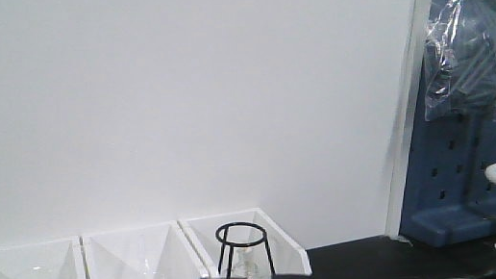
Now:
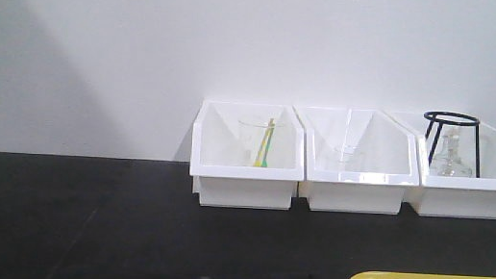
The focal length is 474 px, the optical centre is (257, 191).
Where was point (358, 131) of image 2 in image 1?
[157, 246]
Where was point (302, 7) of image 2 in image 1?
[68, 138]
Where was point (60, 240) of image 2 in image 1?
out of view
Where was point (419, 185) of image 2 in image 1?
out of view
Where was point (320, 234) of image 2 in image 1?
out of view
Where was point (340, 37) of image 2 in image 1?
[118, 160]
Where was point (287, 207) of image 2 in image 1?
out of view
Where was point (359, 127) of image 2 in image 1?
[158, 241]
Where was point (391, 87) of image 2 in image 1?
[182, 196]
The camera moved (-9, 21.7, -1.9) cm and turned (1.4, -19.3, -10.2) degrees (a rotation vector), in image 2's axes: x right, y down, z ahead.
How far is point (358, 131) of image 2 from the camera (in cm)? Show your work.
In image 1: (157, 246)
Lens distortion: small
Corrected for the turn = (157, 246) rotated by (-1.4, 19.3, 10.2) degrees = (308, 253)
Disparity in y = 253 - 131 = 122 px
Pixels from centre = 253 - 191 = 62 px
Depth = (focal length * move down - pixels from centre * move ahead) / disparity = (474 * 21.7 - 62 * (-1.9)) / 122 = (10285.8 - (-117.8)) / 122 = 10403.6 / 122 = 85.3 cm
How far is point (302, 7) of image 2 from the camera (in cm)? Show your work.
In image 1: (68, 138)
Lens distortion: small
Corrected for the turn = (68, 138) rotated by (-1.4, 19.3, 10.2) degrees = (247, 136)
Disparity in y = 136 - 7 = 129 px
Pixels from centre = 136 - 191 = -55 px
Depth = (focal length * move down - pixels from centre * move ahead) / disparity = (474 * 21.7 - (-55) * (-1.9)) / 129 = (10285.8 - 104.5) / 129 = 10181.3 / 129 = 78.9 cm
